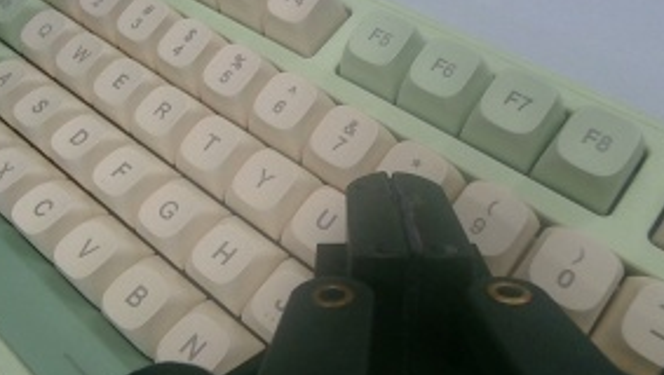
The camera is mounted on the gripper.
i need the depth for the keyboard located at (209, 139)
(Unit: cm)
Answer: 12.9 centimeters
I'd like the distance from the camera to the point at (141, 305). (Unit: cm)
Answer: 11.0 centimeters
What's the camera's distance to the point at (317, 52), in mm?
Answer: 142 millimeters
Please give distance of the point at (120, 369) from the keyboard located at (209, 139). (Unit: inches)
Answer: 2.2 inches
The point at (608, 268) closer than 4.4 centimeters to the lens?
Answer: nope
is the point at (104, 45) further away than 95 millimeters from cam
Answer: yep
